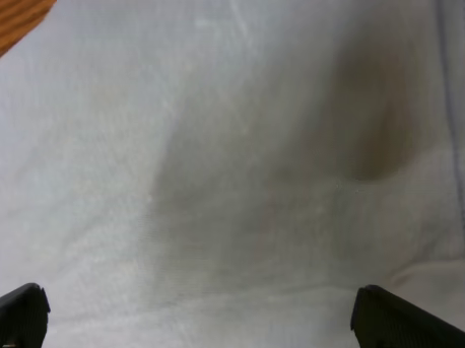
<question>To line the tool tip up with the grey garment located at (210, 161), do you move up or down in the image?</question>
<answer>Up.</answer>
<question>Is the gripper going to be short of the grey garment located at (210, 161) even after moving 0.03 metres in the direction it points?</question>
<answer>Yes.</answer>
